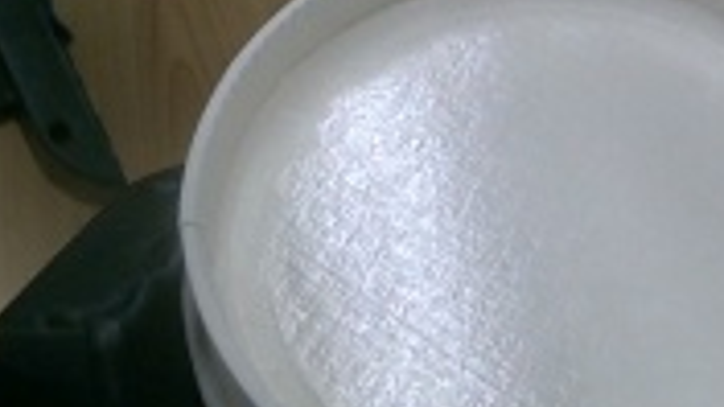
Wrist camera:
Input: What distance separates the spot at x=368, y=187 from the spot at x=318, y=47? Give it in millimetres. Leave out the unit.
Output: 16
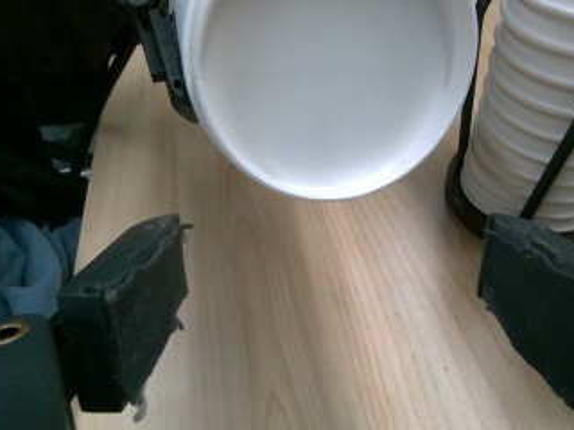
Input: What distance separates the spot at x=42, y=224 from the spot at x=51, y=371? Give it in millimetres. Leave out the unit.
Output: 318
